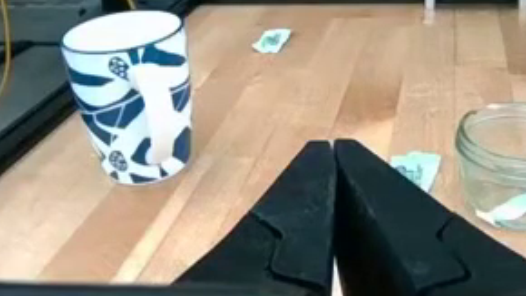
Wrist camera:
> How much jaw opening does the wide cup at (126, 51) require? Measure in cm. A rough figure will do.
8 centimeters
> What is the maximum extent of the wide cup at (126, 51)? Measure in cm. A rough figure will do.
12 centimeters
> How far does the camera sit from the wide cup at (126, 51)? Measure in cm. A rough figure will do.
37 centimeters
